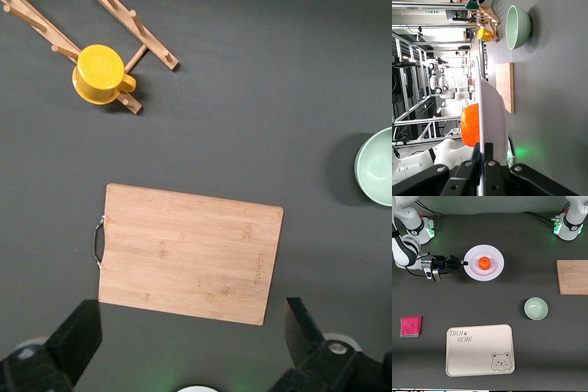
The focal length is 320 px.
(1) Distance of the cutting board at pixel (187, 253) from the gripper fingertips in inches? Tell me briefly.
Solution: The distance from the fingertips to the cutting board at pixel (187, 253) is 17.5 in.
